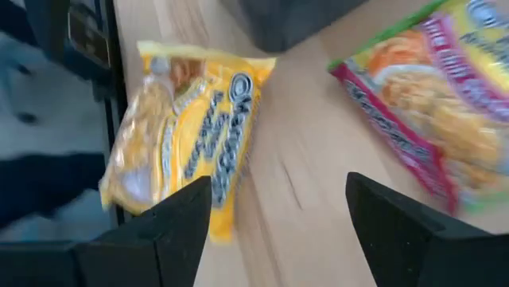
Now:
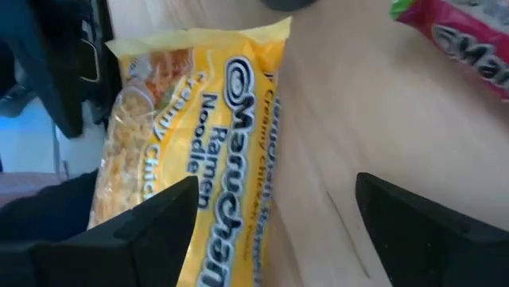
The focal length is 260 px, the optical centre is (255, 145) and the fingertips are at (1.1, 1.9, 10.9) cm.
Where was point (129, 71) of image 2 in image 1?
[150, 65]
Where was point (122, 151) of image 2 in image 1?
[145, 120]
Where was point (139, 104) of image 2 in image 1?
[160, 89]
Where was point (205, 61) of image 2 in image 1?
[216, 71]
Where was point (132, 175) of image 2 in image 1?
[152, 137]
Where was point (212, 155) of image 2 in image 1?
[217, 128]
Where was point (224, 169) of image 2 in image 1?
[225, 136]
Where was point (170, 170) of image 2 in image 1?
[186, 133]
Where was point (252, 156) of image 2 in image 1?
[246, 130]
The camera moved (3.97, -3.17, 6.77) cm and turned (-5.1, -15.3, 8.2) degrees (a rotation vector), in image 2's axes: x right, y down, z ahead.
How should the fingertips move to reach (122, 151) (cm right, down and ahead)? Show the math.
Match in image 1: (145, 120)
Lens distortion: small
With the camera's turn undone = (145, 120) rotated by (5.1, 15.3, -8.2) degrees = (216, 109)
Disparity in x = 216 − 122 = 94 px
Pixels from centre = 216 − 255 = -39 px
Depth = (focal length × move right − pixels from centre × move ahead) / disparity = (260 × 3.97 − (-39) × 6.77) / 94 = (1032.2 − (-264.03)) / 94 = 1296.23 / 94 = 13.8 cm
Right of the camera = (x − centre x) × depth / focal length = (122 − 255) × 13.8 / 260 = -7.1 cm
Down from the camera = (y − centre y) × depth / focal length = (151 − 145) × 13.8 / 260 = 0.3 cm
Offset = (right, down, depth) − fingertips = (-7.1, 0.3, 13.8) − (1.1, 1.9, 10.9) = (-8.2, -1.6, 2.9) cm
Between the fingers? no
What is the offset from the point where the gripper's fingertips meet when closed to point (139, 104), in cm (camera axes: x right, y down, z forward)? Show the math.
Match in image 1: (160, 89)
Lens distortion: small
With the camera's turn undone = (160, 89) rotated by (5.1, 15.3, -8.2) degrees = (224, 77)
Disparity in x = 224 − 139 = 85 px
Pixels from centre = 224 − 255 = -31 px
Depth = (focal length × move right − pixels from centre × move ahead) / disparity = (260 × 3.97 − (-31) × 6.77) / 85 = (1032.2 − (-209.87)) / 85 = 1242.07 / 85 = 14.6 cm
Right of the camera = (x − centre x) × depth / focal length = (139 − 255) × 14.6 / 260 = -6.5 cm
Down from the camera = (y − centre y) × depth / focal length = (104 − 145) × 14.6 / 260 = -2.3 cm
Offset = (right, down, depth) − fingertips = (-6.5, -2.3, 14.6) − (1.1, 1.9, 10.9) = (-7.6, -4.2, 3.7) cm
Between the fingers? no
